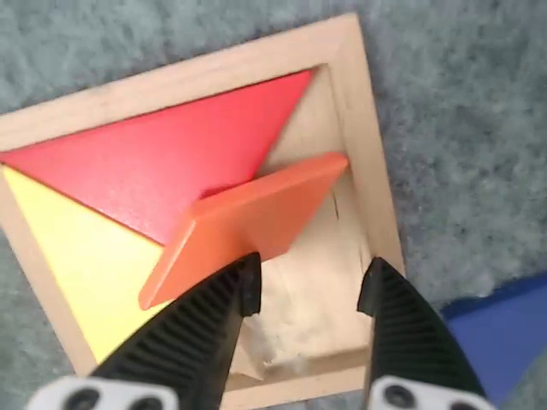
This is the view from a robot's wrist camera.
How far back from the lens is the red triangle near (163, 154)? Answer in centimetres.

11.8

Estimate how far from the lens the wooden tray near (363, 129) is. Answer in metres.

0.112

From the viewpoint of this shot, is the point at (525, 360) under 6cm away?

nope

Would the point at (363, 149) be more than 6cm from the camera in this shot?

yep

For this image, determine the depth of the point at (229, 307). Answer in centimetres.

10.2

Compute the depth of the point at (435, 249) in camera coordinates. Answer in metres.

0.124

